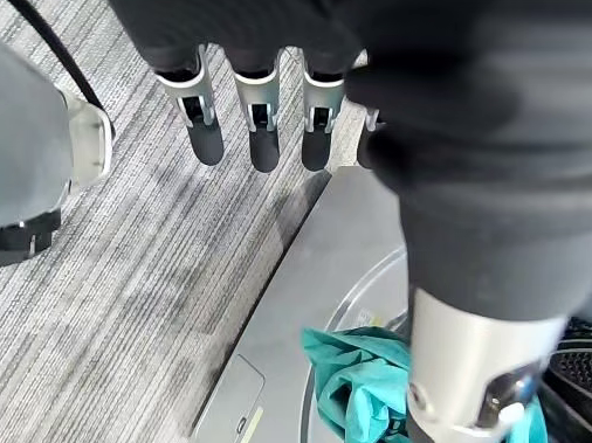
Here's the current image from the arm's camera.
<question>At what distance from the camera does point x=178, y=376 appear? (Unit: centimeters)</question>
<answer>55.7</answer>
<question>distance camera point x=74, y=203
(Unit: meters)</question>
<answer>0.462</answer>
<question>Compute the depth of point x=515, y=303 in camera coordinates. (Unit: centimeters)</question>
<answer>6.1</answer>
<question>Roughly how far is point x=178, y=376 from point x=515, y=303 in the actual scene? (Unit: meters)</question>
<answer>0.588</answer>
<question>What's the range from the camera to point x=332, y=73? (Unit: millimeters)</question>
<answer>122</answer>
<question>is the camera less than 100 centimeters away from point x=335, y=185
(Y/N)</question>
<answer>Y</answer>
